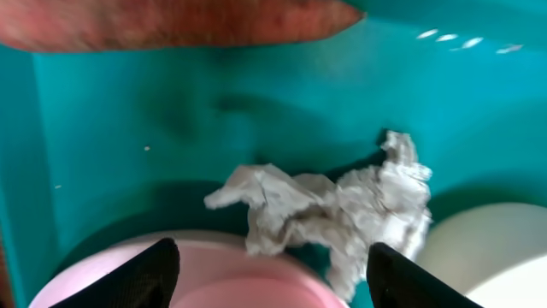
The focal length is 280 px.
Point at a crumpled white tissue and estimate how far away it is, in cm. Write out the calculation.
Location: (342, 205)
Endpoints: (246, 245), (426, 203)
Size in the image = sqrt((426 - 246)^2 + (245 - 203)^2) = 185 px
Actual size: about 7.8 cm
Depth = focal length * actual size / size in the image = 280 * 7.8 / 185 = 11.8 cm
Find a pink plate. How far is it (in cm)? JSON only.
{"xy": [240, 278], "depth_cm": 12.8}
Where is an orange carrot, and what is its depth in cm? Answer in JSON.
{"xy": [172, 21], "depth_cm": 8.7}
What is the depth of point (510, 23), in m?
0.101
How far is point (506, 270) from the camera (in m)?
0.094
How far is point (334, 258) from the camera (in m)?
0.113
